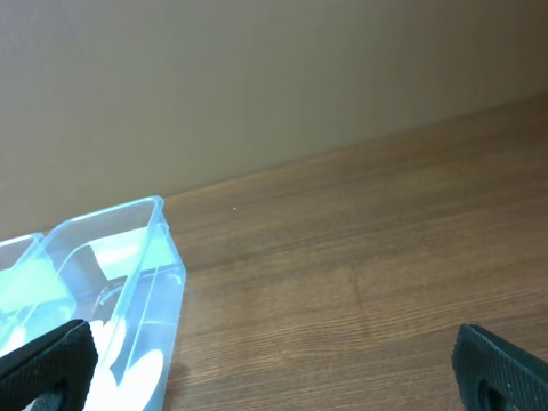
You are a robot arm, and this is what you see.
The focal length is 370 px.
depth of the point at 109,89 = 562 millimetres
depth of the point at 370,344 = 294 millimetres
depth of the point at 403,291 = 331 millimetres
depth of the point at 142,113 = 582 millimetres
